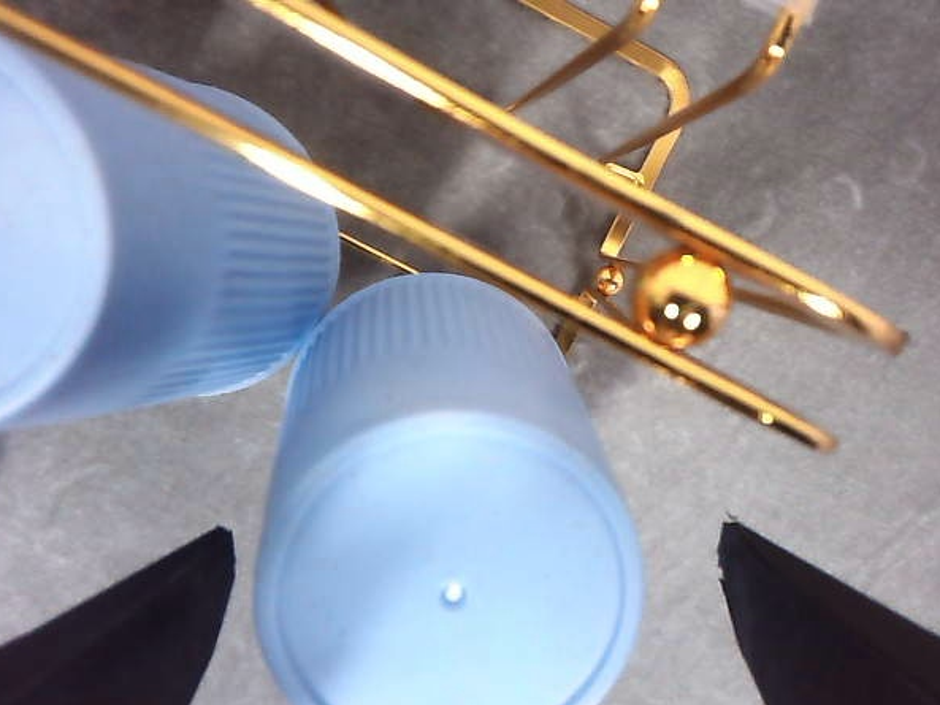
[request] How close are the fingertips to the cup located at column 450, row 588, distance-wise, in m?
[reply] 0.022 m
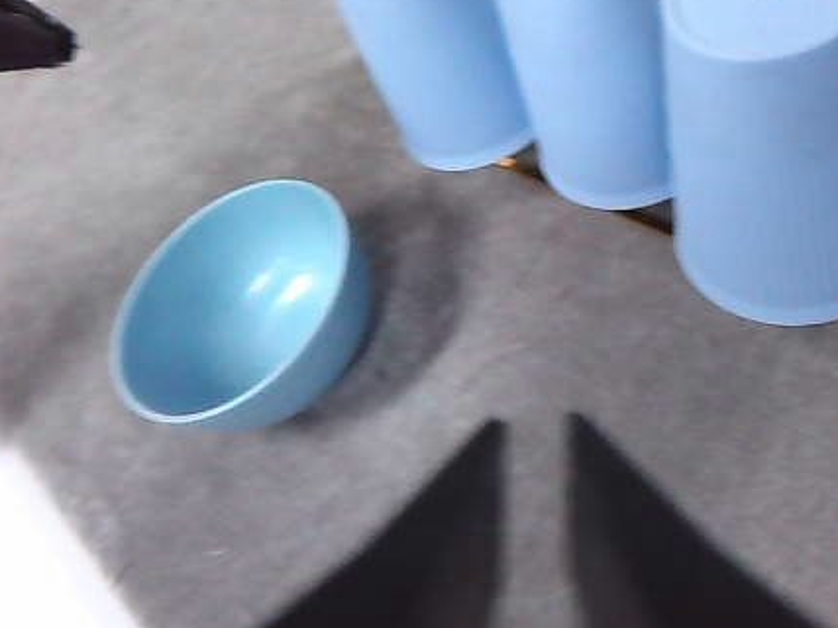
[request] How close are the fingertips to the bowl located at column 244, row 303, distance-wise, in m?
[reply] 0.346 m
